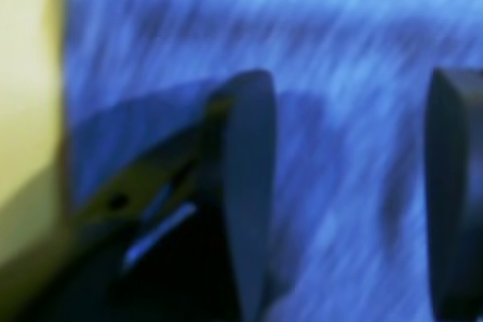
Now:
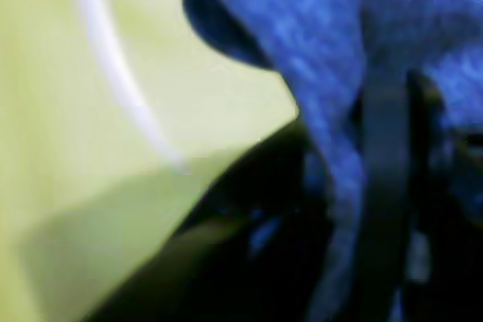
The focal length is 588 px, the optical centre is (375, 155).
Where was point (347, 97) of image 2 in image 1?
moved
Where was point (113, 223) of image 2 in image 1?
out of view
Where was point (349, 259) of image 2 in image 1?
moved
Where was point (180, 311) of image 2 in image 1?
on the gripper
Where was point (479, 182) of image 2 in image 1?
on the gripper
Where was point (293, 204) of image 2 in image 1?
on the gripper
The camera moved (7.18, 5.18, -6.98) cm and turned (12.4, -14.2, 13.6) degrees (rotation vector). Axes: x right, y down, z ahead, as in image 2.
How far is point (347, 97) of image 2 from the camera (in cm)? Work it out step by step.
In image 1: it moved, so can't triangulate
Estimated depth ≈ 10.3 cm
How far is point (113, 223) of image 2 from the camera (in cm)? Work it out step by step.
In image 1: out of view, so can't triangulate
Estimated depth ≈ 17.5 cm
